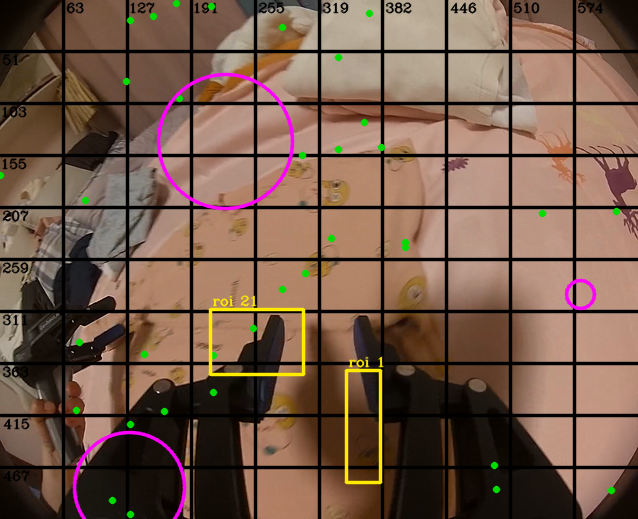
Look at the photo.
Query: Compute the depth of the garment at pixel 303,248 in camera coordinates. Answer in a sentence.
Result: The distance between the lens and the garment at pixel 303,248 is 19.6 centimetres.
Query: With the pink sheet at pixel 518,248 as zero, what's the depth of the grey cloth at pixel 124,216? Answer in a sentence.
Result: The camera's distance to the grey cloth at pixel 124,216 is greater than its distance to the pink sheet at pixel 518,248 by 31.1 centimetres.
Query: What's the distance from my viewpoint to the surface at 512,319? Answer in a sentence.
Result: The depth of the surface at 512,319 is 10.2 centimetres.
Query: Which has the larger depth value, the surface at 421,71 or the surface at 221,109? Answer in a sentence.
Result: Of the surface at 421,71 and the surface at 221,109, the camera is farther from the surface at 221,109.
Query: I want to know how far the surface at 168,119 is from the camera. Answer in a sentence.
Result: The z-distance from the camera to the surface at 168,119 is 89.1 centimetres.
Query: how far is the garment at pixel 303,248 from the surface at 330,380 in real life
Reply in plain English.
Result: Straight-line distance, the surface at 330,380 to the garment at pixel 303,248: 10.5 centimetres.
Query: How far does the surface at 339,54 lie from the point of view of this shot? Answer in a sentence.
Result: The estimated depth of the surface at 339,54 from the camera is 20.2 centimetres.
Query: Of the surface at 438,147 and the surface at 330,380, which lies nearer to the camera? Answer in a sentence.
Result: From the camera's viewpoint, the closer of the surface at 438,147 and the surface at 330,380 is the surface at 330,380.
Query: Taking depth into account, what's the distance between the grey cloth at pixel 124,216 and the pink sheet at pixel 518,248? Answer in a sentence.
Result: The straight-line distance between the grey cloth at pixel 124,216 and the pink sheet at pixel 518,248 is 66.7 centimetres.
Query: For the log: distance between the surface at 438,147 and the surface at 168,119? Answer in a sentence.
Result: From the surface at 438,147 to the surface at 168,119 it is 126.4 centimetres.
